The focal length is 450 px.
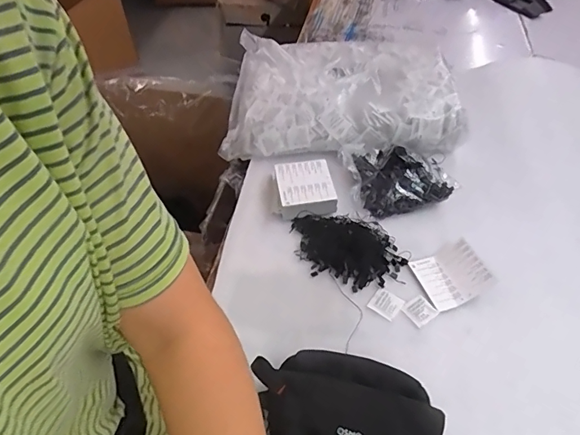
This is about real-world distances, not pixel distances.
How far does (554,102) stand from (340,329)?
33.68 inches

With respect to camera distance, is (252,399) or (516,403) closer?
(252,399)

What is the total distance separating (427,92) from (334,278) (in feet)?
1.416

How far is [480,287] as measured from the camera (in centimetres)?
62.5

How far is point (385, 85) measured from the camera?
0.873 metres

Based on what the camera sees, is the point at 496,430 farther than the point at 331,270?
No

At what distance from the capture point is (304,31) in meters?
1.194

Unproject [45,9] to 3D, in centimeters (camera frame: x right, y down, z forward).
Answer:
(-11.7, -10.1, 22.4)

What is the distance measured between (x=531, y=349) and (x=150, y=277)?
0.501m

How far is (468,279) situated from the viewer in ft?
2.093

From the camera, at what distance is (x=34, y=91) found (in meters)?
0.215

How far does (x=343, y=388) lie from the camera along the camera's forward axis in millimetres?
498

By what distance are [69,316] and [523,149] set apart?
4.172 feet

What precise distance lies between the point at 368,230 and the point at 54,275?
51.4 cm

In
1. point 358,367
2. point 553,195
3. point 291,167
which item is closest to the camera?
point 358,367

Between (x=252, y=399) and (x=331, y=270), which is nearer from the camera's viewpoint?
(x=252, y=399)

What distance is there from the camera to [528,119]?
115.1cm

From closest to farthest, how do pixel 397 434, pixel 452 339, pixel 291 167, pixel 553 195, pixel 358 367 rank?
pixel 397 434, pixel 358 367, pixel 452 339, pixel 291 167, pixel 553 195

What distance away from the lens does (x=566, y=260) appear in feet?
4.181

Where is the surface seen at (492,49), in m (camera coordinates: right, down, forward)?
(0.569, -0.470, 1.209)

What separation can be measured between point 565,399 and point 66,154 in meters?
0.583

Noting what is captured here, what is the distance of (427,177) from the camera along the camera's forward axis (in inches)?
28.88

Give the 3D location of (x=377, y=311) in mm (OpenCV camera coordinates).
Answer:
(124, 132, 619)
